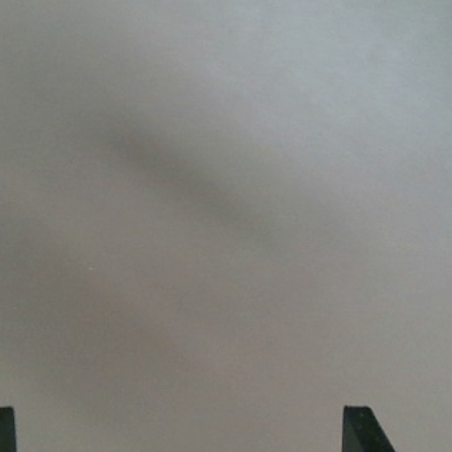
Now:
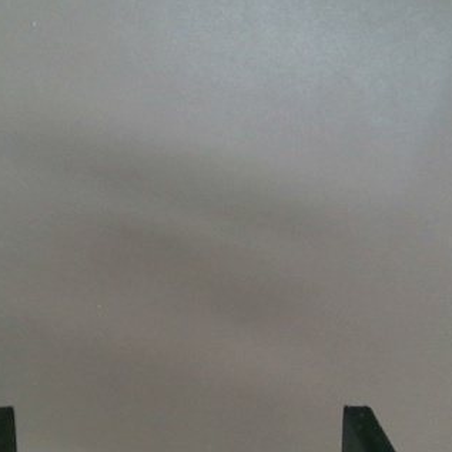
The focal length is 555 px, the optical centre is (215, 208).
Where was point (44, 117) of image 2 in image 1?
[124, 57]
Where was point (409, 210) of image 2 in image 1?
[437, 309]
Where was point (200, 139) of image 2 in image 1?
[272, 151]
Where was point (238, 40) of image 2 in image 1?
[358, 73]
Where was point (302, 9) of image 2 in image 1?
[436, 72]
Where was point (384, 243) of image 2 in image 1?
[398, 329]
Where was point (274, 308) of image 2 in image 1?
[264, 344]
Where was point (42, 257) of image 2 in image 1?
[55, 195]
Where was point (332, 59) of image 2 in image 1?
[440, 134]
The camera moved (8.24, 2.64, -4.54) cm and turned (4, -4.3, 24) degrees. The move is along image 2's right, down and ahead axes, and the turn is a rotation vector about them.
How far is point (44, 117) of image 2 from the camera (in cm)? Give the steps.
In image 1: (124, 57)
Lens distortion: small
With the camera's turn undone = (124, 57) rotated by (-4, 4.3, -24) degrees = (122, 138)
Shift in x = 122 − 44 = 78 px
Pixels from centre = 122 − 215 = -93 px
Depth = (focal length × move right − pixels from centre × move ahead) / shift = (555 × 8.24 − (-93) × (-4.54)) / 78 = (4573.2 − 422.22) / 78 = 4150.98 / 78 = 53.2 cm
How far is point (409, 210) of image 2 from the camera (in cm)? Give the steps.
In image 1: (437, 309)
Lens distortion: small
With the camera's turn undone = (437, 309) rotated by (-4, 4.3, -24) degrees = (520, 240)
Shift in x = 520 − 409 = 111 px
Pixels from centre = 520 − 215 = 305 px
Depth = (focal length × move right − pixels from centre × move ahead) / shift = (555 × 8.24 − 305 × (-4.54)) / 111 = (4573.2 − (-1384.7)) / 111 = 5957.9 / 111 = 53.7 cm
